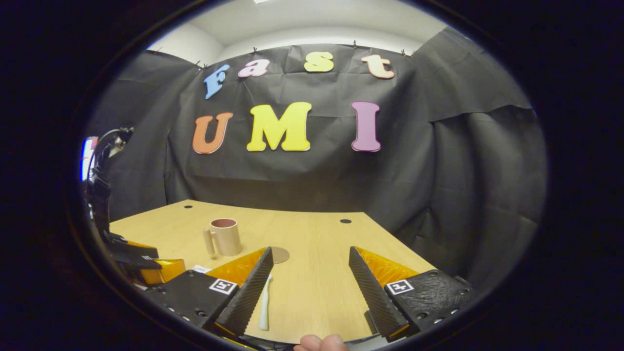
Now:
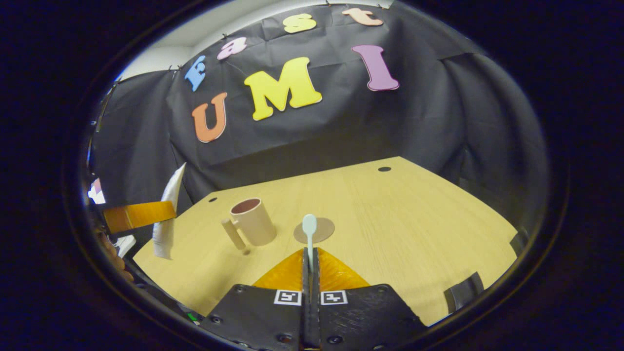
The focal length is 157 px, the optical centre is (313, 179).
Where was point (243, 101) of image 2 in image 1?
[243, 128]
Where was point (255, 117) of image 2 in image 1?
[249, 147]
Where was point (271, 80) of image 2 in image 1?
[273, 117]
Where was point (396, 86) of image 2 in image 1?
[377, 148]
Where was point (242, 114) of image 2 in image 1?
[238, 140]
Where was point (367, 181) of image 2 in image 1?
[327, 228]
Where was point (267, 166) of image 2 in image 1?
[245, 194]
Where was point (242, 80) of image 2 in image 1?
[249, 107]
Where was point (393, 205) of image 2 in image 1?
[340, 250]
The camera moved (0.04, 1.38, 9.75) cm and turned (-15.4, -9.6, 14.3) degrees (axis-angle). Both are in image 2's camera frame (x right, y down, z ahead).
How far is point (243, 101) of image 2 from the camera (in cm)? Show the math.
In image 1: (243, 128)
Lens distortion: too large to triangulate
Depth ≈ 66.6 cm
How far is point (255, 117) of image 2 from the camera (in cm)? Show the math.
In image 1: (249, 147)
Lens distortion: too large to triangulate
Depth ≈ 68.3 cm
